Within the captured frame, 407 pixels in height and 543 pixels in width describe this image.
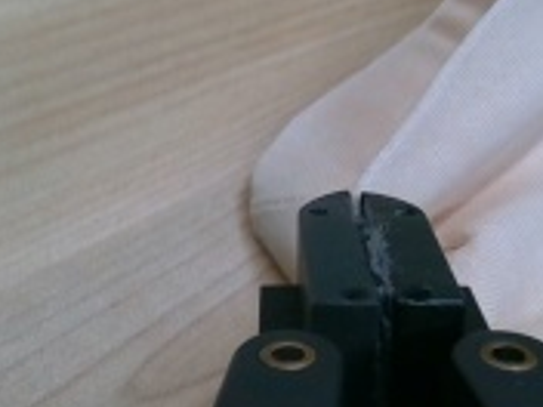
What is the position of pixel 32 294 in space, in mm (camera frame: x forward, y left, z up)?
(120, 43, -16)

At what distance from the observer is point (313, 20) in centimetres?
18.4

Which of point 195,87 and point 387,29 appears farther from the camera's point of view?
point 387,29

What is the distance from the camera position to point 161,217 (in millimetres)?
137

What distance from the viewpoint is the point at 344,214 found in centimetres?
9.8

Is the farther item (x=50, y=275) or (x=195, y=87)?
(x=195, y=87)

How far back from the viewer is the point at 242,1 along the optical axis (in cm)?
17.8

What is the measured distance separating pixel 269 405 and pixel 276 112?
105mm

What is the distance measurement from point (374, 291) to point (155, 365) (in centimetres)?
5.5

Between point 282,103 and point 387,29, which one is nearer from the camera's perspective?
point 282,103

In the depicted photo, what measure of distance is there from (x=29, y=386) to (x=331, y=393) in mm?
65

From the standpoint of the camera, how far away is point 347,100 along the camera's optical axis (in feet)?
0.539

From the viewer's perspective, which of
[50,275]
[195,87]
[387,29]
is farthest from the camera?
[387,29]

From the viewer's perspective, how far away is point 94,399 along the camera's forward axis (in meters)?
0.114

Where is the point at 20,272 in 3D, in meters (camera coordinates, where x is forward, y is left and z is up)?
(0.122, 0.045, -0.013)

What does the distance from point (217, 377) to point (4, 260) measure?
44 millimetres

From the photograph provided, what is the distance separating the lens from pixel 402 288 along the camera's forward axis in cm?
8.1

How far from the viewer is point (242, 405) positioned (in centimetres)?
6.5

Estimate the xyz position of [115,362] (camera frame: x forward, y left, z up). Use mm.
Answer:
(119, 28, -28)

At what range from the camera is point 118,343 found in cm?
12.1

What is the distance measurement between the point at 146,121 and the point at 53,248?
3.7cm

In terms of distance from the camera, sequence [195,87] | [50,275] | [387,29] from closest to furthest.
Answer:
[50,275] < [195,87] < [387,29]
